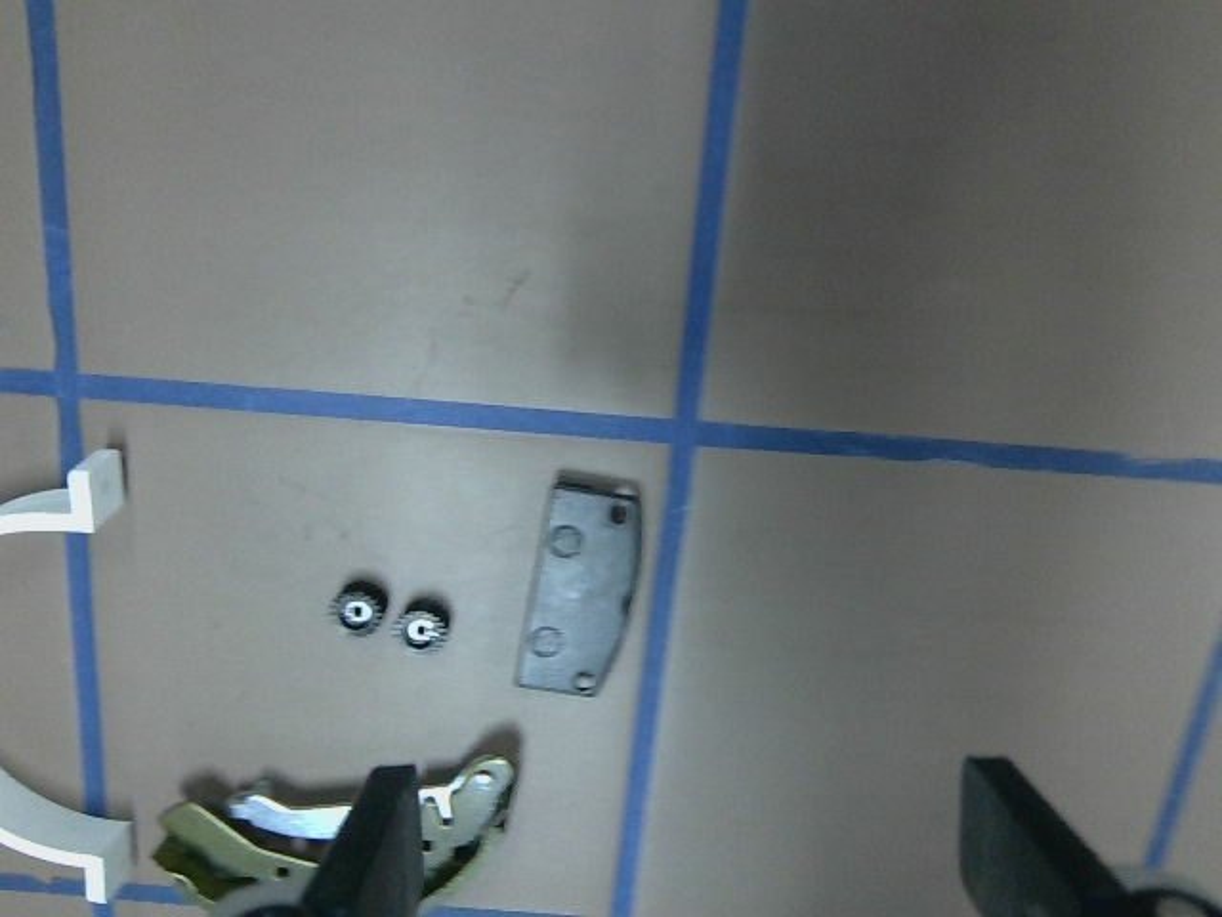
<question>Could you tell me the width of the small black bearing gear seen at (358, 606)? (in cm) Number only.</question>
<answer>2.2</answer>
